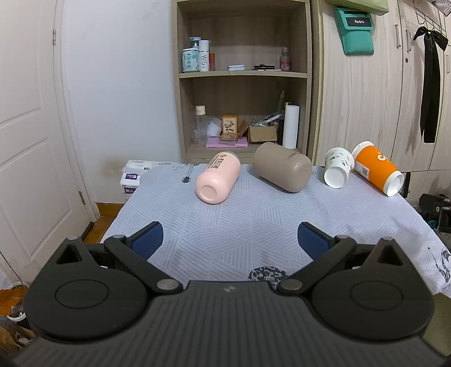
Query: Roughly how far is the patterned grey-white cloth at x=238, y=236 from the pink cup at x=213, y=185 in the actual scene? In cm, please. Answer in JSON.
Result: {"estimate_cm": 9.3}
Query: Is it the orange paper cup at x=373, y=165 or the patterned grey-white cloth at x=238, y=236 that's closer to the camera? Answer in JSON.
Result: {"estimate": "patterned grey-white cloth"}
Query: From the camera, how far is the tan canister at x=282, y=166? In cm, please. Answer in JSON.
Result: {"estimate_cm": 37.1}
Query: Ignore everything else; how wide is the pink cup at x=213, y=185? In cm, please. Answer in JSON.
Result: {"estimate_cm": 5.6}
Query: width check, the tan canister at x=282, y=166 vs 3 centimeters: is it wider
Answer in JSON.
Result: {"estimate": true}
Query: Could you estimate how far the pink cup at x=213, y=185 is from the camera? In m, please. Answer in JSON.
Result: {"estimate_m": 0.339}
